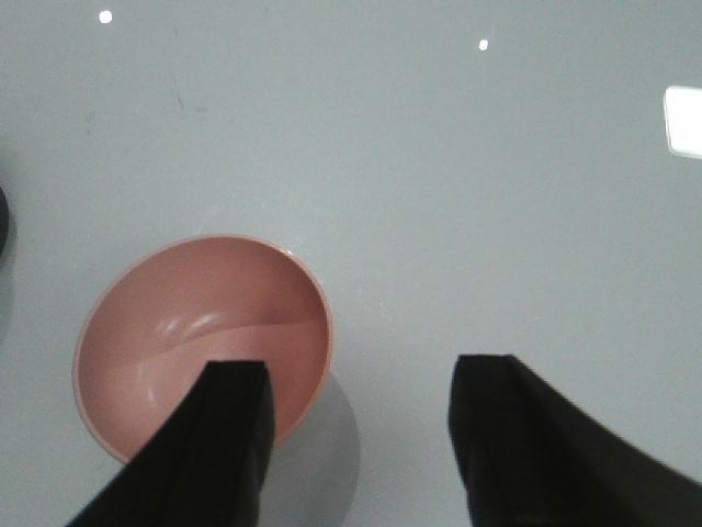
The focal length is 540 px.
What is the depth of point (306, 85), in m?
0.465
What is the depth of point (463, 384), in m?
0.102
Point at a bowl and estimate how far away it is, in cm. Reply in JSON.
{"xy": [217, 296], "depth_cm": 33.2}
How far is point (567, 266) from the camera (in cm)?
36.7
